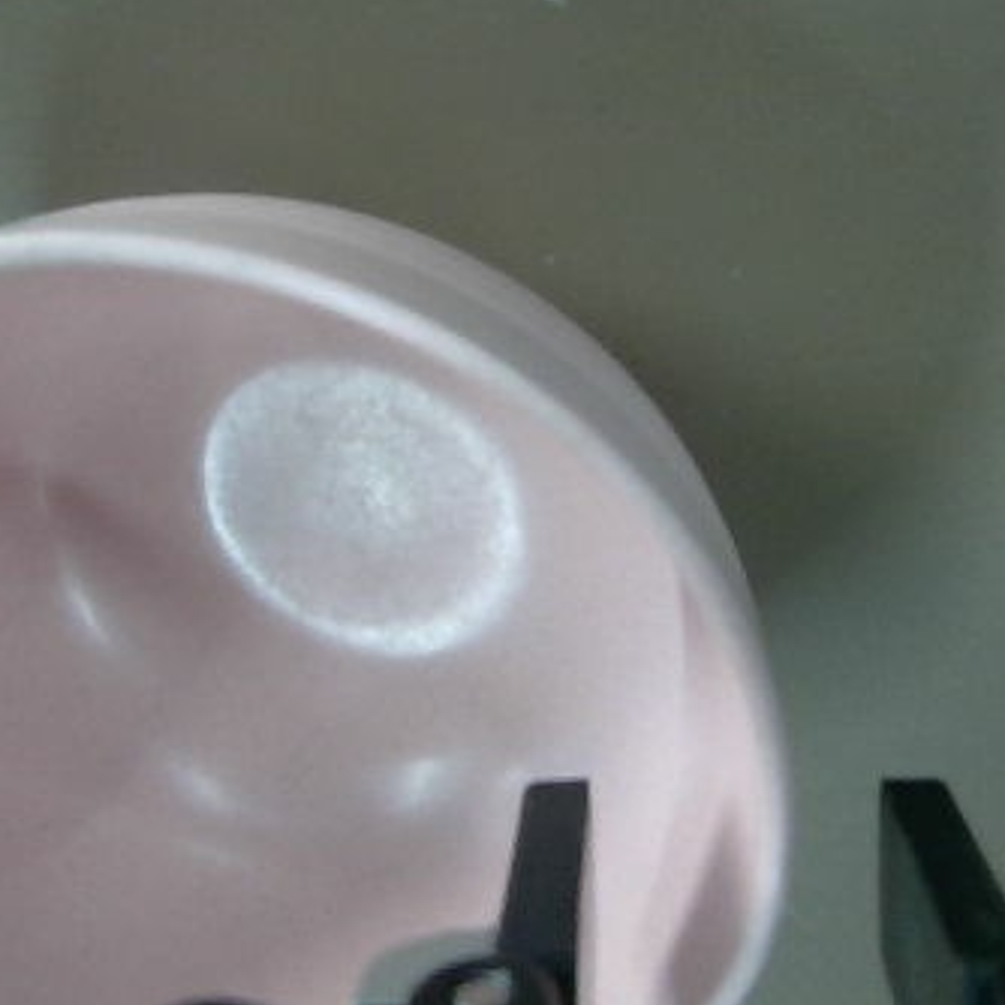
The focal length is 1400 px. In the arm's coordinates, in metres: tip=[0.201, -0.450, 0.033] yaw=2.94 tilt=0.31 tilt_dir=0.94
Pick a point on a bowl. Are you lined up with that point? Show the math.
Bowl: pixel (154, 570)
Where the gripper would land: (736, 869)
Error right in the picture ≈ -0.086 m
Error up in the picture ≈ 0.014 m
Picture right, in the arm's axes = (cos(yaw), sin(yaw)) = (cos(2.94), sin(2.94)) = (-0.980, 0.200)
Picture up, in the arm's axes = (-sin(yaw), cos(yaw)) = (-0.200, -0.980)
Move = error right · picture right + error up · picture up = -0.086 · (-0.980, 0.200) + 0.014 · (-0.200, -0.980) = (0.081, -0.031) m
Target = tip + move = (0.201, -0.450) + (0.081, -0.031) = (0.282, -0.481) m
Length of the move = √(0.081² + (-0.031)²) = 0.087 m
Lined up (within 0.02 m)? 0.087 ≥ 0.02, so no
